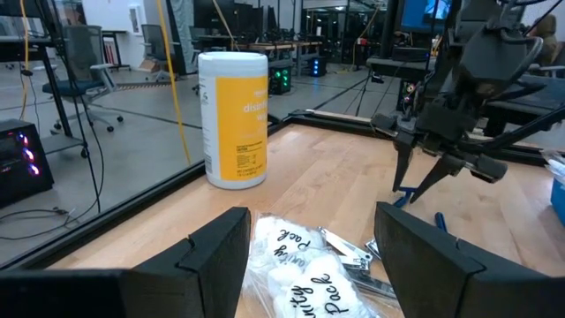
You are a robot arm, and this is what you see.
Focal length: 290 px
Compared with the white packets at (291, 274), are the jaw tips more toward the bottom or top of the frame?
top
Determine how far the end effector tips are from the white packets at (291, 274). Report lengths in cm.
16
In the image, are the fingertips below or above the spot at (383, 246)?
above
